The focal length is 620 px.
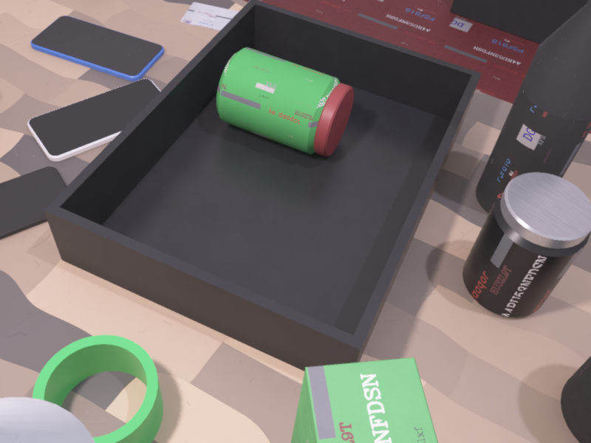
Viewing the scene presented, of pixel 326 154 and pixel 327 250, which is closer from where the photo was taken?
pixel 327 250

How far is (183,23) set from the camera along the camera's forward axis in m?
0.870

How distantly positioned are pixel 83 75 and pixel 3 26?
0.517 feet

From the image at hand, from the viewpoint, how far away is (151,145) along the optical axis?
66.5 centimetres

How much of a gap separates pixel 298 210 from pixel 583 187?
338mm

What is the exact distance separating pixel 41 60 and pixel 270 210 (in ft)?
1.254

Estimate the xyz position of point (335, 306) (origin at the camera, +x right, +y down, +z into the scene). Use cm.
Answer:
(3.8, 8.1, 59.1)

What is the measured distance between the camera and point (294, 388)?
538 mm

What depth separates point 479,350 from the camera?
1.890 feet

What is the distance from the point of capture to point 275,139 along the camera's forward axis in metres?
0.698

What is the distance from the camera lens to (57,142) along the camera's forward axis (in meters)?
0.694

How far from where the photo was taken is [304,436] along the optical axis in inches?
13.31

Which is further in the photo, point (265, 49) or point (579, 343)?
point (265, 49)

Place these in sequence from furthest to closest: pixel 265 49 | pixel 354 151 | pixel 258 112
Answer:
pixel 265 49 > pixel 354 151 > pixel 258 112

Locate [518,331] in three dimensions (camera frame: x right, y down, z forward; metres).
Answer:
(0.212, 0.105, 0.592)

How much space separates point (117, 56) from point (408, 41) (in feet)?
4.714

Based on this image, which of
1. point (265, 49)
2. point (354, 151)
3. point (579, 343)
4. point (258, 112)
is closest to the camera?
point (579, 343)

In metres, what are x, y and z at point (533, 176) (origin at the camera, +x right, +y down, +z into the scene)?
(0.210, -0.039, 0.549)

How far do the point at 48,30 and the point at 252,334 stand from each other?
1.754ft

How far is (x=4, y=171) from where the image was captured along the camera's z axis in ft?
2.202

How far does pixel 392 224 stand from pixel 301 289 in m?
0.131

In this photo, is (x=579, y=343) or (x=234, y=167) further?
(x=234, y=167)

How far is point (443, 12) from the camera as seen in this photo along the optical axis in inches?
85.65
